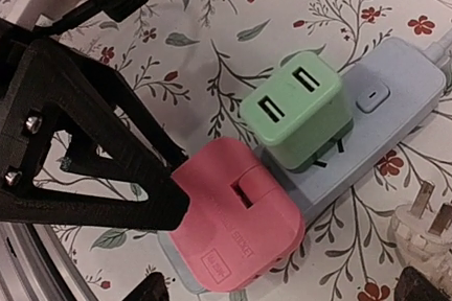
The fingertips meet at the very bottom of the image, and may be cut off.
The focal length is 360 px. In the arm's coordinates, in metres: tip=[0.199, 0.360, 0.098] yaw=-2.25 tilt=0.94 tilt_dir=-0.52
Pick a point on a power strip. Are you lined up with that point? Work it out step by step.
Power strip: pixel (394, 87)
Where the gripper would land if lowered vertically: (318, 284)
Gap right in the picture ≈ 0.050 m
Gap up in the picture ≈ 0.093 m
Picture right, in the arm's axes = (cos(yaw), sin(yaw)) = (cos(-2.25), sin(-2.25)) = (-0.628, -0.778)
Picture up, in the arm's axes = (-sin(yaw), cos(yaw)) = (0.778, -0.628)
Move = gap right * picture right + gap up * picture up = 0.050 * (-0.628, -0.778) + 0.093 * (0.778, -0.628) = (0.041, -0.097) m
Target = tip + move = (0.199, 0.360) + (0.041, -0.097) = (0.240, 0.263) m
Length of the move = sqrt(0.041^2 + (-0.097)^2) = 0.105 m
Lined up (within 0.02 m)? 0.105 >= 0.02, so no
